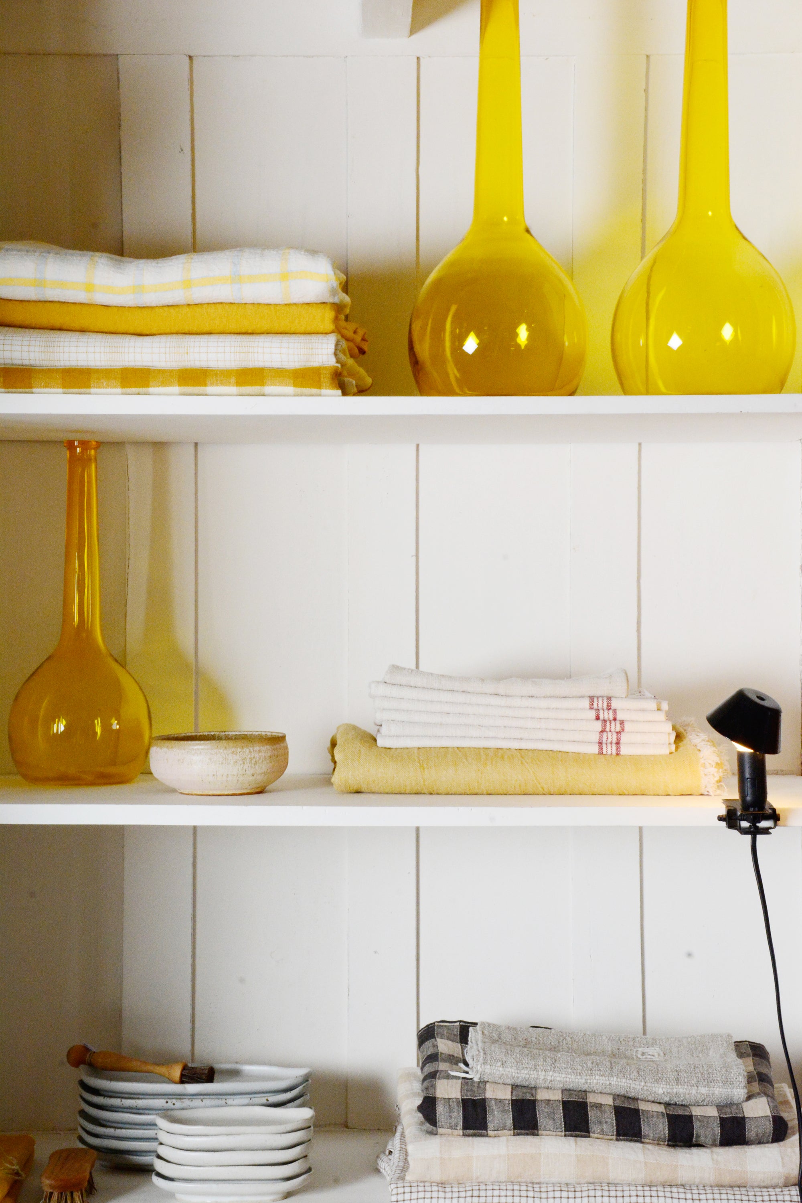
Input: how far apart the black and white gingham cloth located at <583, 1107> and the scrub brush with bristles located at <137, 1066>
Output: 0.4 metres
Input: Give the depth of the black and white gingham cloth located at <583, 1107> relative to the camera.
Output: 1.4 metres
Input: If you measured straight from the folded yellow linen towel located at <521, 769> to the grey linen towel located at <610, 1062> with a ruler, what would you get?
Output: 0.3 metres
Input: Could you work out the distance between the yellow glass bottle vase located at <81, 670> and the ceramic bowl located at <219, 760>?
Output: 0.2 metres
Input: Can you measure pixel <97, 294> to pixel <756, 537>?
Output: 0.7 metres
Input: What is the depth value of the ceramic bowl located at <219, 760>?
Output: 1.4 metres
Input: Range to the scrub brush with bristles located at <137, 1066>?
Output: 1.5 metres
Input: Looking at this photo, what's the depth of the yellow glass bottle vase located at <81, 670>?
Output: 1.5 metres
